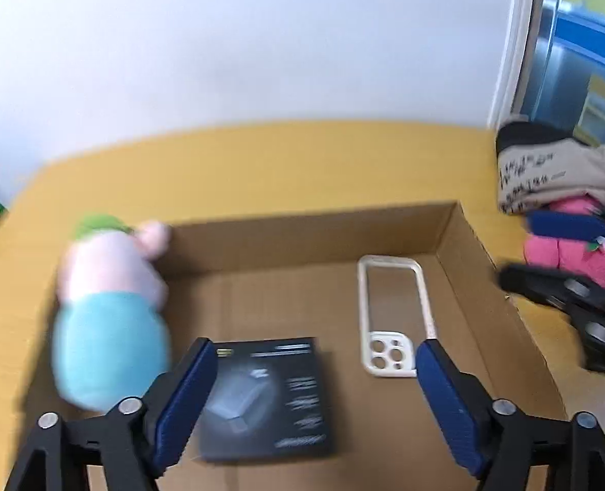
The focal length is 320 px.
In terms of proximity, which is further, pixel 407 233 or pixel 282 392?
pixel 407 233

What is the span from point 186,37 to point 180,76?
0.10m

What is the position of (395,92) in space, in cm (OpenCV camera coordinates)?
(21.8, -36.6, 66.4)

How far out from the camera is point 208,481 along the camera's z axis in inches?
8.09

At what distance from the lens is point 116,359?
0.694 ft

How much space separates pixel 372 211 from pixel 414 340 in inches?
5.66

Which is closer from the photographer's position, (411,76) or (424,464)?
(424,464)

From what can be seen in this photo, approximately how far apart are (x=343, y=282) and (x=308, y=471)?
209mm

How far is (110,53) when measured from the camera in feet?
1.72

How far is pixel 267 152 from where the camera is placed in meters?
0.60

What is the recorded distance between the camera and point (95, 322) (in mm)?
213

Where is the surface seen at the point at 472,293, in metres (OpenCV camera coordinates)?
(0.183, 0.051, 0.303)

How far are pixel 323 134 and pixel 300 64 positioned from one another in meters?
0.17

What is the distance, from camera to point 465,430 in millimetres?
69

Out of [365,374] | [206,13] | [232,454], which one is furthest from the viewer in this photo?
[206,13]

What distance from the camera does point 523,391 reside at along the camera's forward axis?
8.67 inches

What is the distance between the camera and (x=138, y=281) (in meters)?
0.26

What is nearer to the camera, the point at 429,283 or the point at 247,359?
the point at 247,359

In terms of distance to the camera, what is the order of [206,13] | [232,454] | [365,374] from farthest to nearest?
[206,13] > [365,374] > [232,454]

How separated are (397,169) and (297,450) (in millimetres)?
487

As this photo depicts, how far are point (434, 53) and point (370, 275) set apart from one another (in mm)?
555

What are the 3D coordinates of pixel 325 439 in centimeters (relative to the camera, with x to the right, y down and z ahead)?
(1.6, 14.9, 20.8)

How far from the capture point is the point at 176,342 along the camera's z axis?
0.30 m
